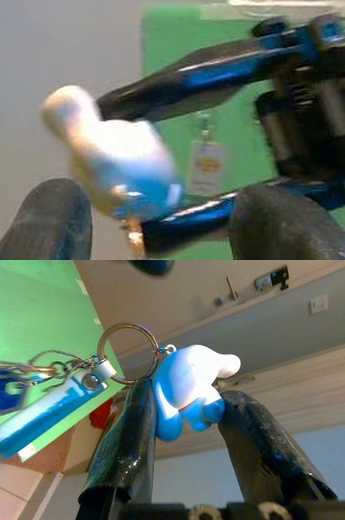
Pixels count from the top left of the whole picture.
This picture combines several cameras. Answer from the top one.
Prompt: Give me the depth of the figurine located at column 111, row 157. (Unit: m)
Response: roughly 0.136 meters

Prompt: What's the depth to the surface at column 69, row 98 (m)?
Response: roughly 0.151 meters

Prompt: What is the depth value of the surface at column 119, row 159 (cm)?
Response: roughly 13.7 centimeters

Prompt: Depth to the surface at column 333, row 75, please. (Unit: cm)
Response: roughly 18.1 centimeters

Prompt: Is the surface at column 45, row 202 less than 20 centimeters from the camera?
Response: yep

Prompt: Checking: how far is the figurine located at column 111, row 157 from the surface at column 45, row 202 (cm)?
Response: roughly 5.0 centimeters

